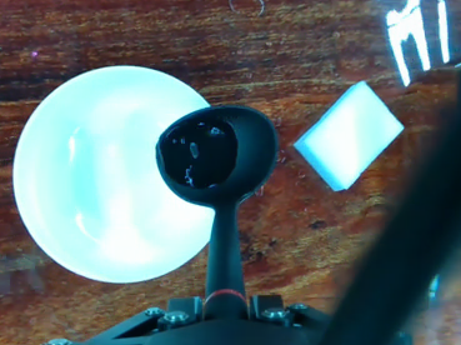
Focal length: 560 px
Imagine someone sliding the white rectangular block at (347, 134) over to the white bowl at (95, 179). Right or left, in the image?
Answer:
Left
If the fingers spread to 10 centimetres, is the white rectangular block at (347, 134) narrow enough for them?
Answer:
Yes
